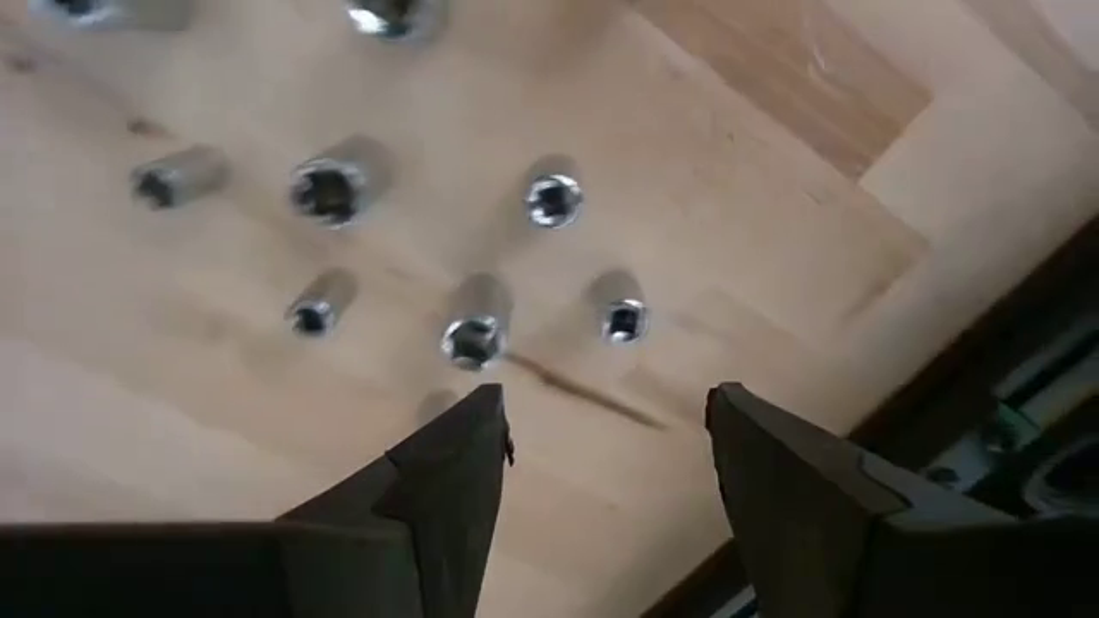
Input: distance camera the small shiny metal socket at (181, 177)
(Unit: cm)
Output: 13.9
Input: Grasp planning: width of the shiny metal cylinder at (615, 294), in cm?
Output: 1.5
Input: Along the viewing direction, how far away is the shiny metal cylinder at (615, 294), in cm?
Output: 16.5
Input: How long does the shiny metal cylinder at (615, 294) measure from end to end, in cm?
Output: 2.3
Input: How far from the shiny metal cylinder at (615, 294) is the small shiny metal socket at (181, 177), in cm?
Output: 11.9
